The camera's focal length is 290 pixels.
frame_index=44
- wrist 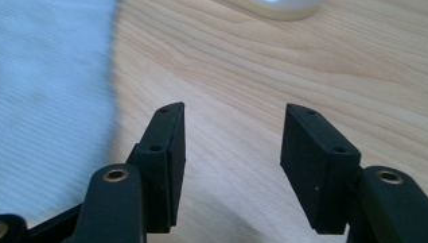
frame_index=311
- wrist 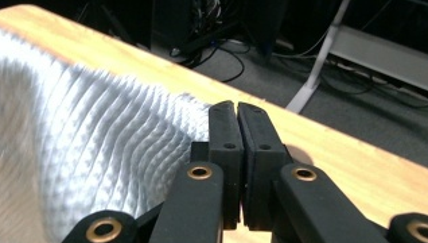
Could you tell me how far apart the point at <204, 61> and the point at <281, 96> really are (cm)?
roughly 50.1 cm
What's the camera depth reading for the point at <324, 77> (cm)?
roughly 175.4 cm
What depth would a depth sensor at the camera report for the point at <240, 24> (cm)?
roughly 194.8 cm
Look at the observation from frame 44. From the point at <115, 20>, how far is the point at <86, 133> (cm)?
roughly 10.4 cm
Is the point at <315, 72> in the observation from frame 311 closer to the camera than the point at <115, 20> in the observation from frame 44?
nope
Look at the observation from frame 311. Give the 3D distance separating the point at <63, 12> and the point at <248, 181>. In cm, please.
roughly 151.0 cm
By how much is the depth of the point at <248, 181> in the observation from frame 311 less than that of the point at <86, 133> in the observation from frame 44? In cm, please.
7.2 cm
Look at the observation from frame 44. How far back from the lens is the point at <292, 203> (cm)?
roughly 13.6 cm
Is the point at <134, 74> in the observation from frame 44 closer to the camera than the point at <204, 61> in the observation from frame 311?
yep
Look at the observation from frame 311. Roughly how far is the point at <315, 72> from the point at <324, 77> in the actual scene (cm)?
roughly 28.5 cm
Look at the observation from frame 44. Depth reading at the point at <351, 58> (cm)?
roughly 20.2 cm
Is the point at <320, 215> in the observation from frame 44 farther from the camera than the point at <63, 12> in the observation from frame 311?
nope
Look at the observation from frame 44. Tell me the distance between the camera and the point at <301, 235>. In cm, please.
roughly 12.7 cm
